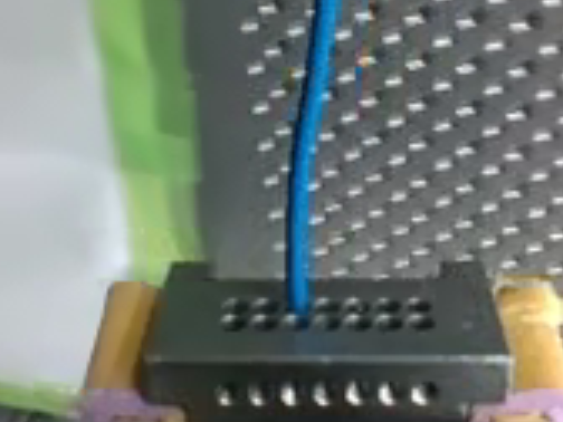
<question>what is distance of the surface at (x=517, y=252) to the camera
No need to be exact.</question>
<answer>44 cm.</answer>
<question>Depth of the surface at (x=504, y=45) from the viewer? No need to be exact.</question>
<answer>38 cm.</answer>
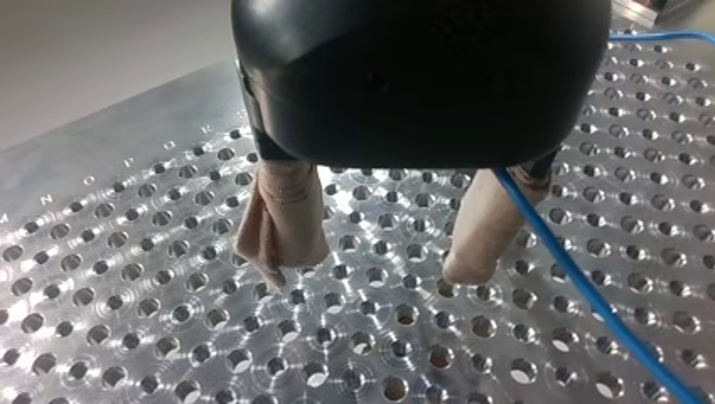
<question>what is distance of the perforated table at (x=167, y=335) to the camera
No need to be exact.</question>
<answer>19 cm.</answer>
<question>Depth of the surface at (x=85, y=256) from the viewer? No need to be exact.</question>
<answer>22 cm.</answer>
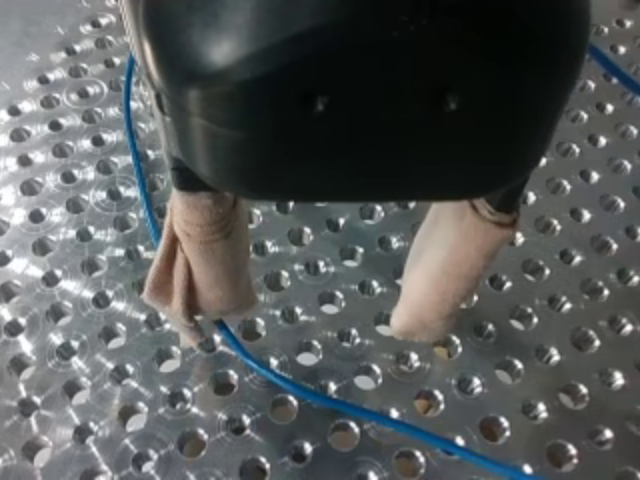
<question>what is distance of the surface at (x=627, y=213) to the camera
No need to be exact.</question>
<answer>23 cm.</answer>
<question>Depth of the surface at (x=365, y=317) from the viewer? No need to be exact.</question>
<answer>20 cm.</answer>
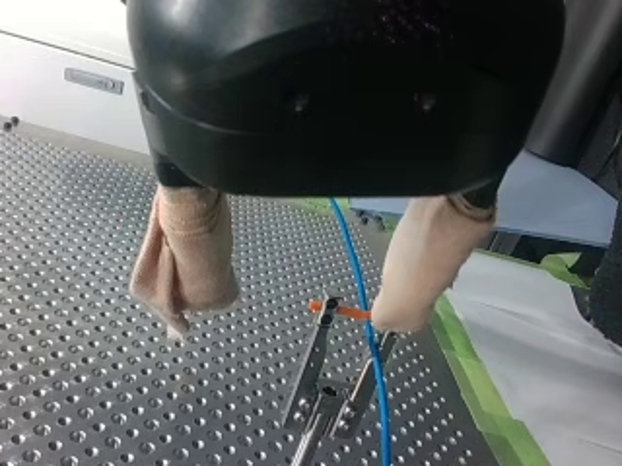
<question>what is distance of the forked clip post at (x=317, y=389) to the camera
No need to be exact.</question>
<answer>24 cm.</answer>
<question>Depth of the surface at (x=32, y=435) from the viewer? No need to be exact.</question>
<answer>32 cm.</answer>
